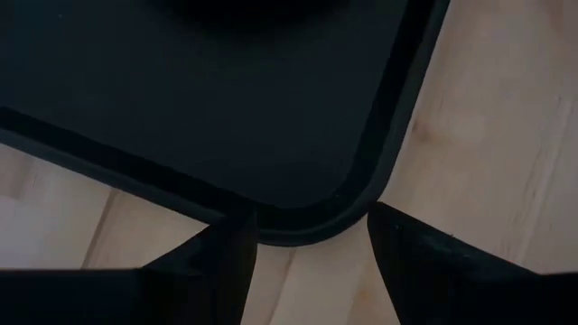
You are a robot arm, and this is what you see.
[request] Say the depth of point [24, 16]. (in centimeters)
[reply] 21.6 cm.
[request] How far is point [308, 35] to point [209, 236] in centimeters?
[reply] 17.5 cm.
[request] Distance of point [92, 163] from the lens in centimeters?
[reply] 19.1 cm.
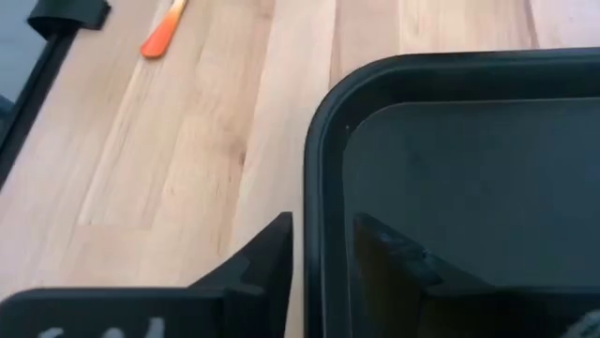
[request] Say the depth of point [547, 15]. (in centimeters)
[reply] 21.1 cm.
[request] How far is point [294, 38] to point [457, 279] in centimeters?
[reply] 19.8 cm.
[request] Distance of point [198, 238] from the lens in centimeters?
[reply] 17.0 cm.
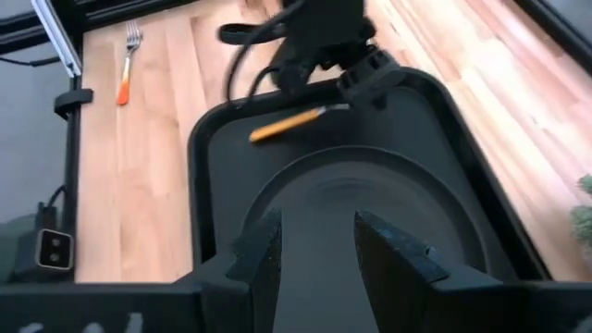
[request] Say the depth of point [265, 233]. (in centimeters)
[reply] 8.2 cm.
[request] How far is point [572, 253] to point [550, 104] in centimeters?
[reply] 20.2 cm.
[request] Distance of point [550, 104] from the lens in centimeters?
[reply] 40.2 cm.
